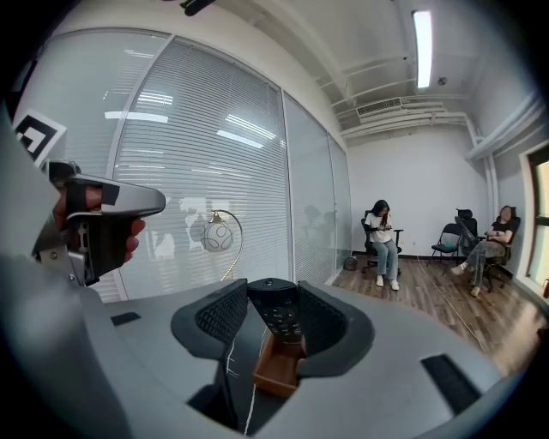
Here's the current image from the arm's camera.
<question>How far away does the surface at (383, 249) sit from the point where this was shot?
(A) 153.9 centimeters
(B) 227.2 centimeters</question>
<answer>A</answer>
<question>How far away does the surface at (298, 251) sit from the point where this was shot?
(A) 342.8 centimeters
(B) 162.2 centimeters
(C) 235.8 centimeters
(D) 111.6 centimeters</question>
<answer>D</answer>
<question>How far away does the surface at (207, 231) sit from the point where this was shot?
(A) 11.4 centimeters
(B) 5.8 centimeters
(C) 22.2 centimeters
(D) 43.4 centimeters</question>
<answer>D</answer>
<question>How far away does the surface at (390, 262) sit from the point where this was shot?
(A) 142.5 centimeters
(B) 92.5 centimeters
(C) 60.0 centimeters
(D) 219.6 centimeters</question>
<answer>A</answer>
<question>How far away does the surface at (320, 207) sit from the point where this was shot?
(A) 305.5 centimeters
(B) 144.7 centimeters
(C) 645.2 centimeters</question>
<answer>B</answer>
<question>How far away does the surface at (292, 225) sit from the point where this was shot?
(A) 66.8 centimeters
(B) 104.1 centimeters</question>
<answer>B</answer>
